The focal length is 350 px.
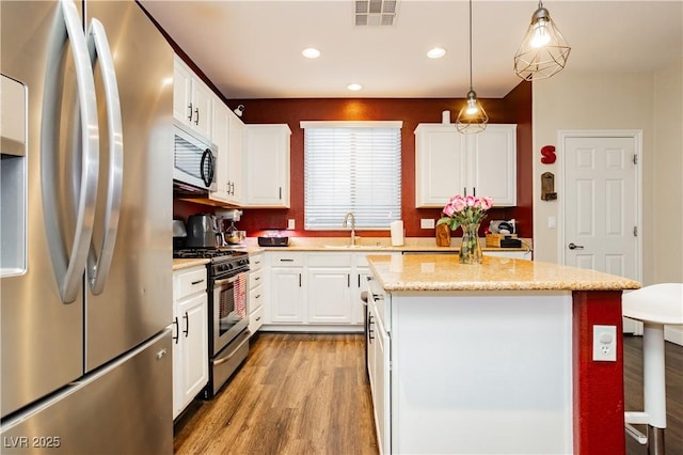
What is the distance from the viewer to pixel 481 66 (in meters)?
3.42

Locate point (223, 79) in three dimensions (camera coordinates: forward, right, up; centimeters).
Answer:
(368, -125, 156)

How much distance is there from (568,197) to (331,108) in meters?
2.82

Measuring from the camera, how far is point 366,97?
4219 mm

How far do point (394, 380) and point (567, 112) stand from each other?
361cm

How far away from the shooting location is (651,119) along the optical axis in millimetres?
3604

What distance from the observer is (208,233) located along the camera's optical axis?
296 centimetres

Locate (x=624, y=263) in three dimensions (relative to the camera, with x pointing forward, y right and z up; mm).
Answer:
(3613, 2942, -371)

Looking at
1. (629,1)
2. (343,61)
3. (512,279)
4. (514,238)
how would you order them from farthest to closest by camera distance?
(514,238) > (343,61) > (629,1) > (512,279)

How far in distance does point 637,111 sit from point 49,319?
4.89 meters

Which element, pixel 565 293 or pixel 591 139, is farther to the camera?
pixel 591 139

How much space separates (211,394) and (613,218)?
4.10 meters

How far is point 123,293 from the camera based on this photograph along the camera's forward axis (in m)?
1.07

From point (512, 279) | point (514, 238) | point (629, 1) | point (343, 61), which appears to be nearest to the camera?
point (512, 279)

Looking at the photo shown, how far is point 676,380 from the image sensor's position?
2.48 meters

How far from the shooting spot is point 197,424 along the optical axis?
6.55 ft

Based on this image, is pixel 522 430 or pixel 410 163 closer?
pixel 522 430

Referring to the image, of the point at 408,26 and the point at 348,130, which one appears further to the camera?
the point at 348,130

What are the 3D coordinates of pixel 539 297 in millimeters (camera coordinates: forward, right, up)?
(1385, 788, -278)

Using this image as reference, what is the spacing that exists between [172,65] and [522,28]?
267 centimetres

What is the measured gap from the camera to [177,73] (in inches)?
95.3

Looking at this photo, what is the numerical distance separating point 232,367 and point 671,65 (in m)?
4.87

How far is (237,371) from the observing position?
2.73m
